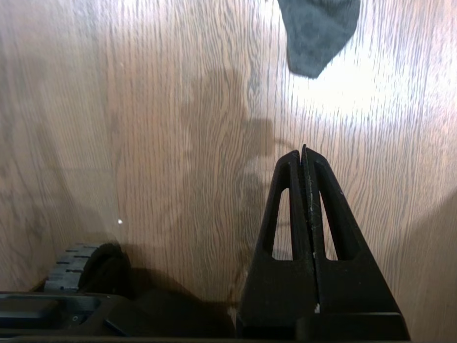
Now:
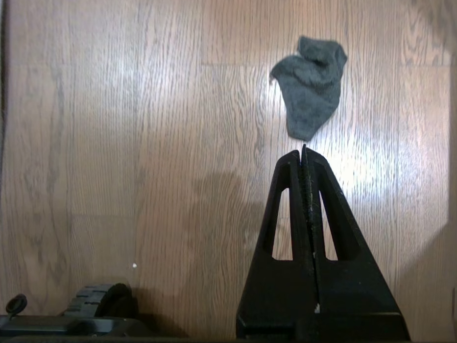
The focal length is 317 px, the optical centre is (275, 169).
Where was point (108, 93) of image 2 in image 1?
[55, 14]
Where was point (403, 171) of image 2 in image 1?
[428, 115]
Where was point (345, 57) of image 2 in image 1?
out of view
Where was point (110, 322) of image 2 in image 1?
[93, 300]
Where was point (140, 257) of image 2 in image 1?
[125, 213]
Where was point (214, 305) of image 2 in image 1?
[210, 260]
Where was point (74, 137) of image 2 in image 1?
[24, 74]
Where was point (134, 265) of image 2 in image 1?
[120, 221]
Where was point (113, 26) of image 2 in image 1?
out of view
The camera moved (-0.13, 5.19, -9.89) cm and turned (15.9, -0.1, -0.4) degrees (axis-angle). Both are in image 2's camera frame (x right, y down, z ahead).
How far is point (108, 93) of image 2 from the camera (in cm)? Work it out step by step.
Same point in image 1: (55, 14)
Lens distortion: small
With the camera's turn undone = (55, 14) rotated by (-15.9, 0.1, 0.4) degrees = (76, 111)
Disparity in x = 76 - 108 = -32 px
Pixels from centre = 76 - 275 = -199 px
Depth = (focal length * move right - pixels from centre * move ahead) / disparity = (317 * (-0.13) - (-199) * (-9.89)) / (-32) = (-41.21 - 1968.11) / (-32) = -2009.32 / (-32) = 62.8 cm
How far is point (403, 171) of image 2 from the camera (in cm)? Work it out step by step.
Same point in image 1: (428, 115)
Lens distortion: small
With the camera's turn undone = (428, 115) rotated by (-15.9, 0.1, 0.4) degrees = (428, 205)
Disparity in y = 205 - 171 = 34 px
Pixels from centre = 205 - 169 = 36 px
Depth = (focal length * move down - pixels from centre * move ahead) / disparity = (317 * 5.19 - 36 * (-9.89)) / 34 = (1645.23 - (-356.04)) / 34 = 2001.27 / 34 = 58.9 cm
